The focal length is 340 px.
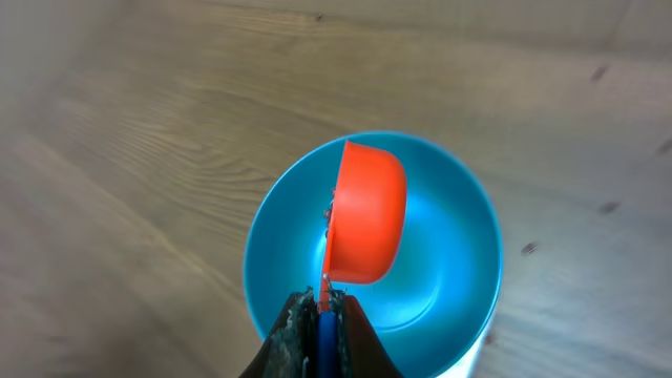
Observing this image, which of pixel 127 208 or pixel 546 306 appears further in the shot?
pixel 127 208

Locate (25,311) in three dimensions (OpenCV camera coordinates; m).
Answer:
(-0.398, 0.160, 0.438)

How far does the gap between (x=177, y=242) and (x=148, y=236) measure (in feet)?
0.165

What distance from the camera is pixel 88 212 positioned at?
1.582ft

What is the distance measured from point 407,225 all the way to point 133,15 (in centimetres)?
77.3

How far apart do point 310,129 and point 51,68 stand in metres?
0.618

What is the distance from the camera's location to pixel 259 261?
0.246m

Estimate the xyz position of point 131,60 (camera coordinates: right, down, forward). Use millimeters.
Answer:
(-380, -239, 636)

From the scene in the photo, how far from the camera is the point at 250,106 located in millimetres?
463

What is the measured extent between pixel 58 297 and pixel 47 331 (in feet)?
0.129

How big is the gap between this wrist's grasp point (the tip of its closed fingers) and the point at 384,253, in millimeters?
43

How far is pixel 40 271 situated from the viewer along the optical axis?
46.2 centimetres

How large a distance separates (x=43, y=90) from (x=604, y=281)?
925mm

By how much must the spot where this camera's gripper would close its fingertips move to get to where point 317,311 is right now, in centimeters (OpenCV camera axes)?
(-0.4, -0.5, -1.4)

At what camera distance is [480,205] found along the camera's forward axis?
0.676 feet

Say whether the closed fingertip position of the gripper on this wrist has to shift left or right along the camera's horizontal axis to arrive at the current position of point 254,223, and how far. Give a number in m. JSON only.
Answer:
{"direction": "left", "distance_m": 0.057}

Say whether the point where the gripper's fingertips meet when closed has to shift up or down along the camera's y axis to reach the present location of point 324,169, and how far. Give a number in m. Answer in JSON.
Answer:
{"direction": "up", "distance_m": 0.049}

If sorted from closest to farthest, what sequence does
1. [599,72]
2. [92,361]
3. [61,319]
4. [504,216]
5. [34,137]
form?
1. [504,216]
2. [599,72]
3. [92,361]
4. [61,319]
5. [34,137]

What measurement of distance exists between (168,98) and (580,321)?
0.580m

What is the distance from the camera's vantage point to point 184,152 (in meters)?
0.467

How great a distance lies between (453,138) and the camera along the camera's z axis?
0.339 metres

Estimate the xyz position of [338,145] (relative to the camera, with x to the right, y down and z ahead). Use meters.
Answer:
(0.004, -0.031, 0.253)

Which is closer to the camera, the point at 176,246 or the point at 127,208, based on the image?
the point at 176,246

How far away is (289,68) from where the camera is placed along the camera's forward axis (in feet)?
1.543

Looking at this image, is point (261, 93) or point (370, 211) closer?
point (370, 211)

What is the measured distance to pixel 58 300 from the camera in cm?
42.6

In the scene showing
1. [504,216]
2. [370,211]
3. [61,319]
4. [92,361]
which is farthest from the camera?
[61,319]
